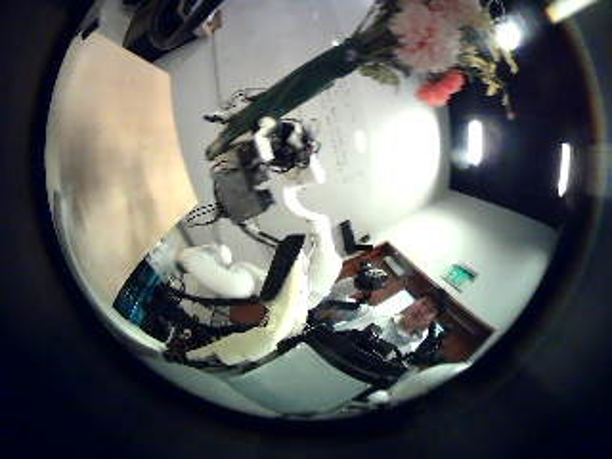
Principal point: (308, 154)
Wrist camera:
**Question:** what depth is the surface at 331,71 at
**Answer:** around 0.16 meters

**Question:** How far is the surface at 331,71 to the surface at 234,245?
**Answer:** around 1.62 meters

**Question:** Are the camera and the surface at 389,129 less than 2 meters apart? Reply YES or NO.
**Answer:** YES

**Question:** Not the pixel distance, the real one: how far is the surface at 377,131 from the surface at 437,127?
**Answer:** around 1.19 meters

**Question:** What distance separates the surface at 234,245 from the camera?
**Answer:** around 1.19 meters

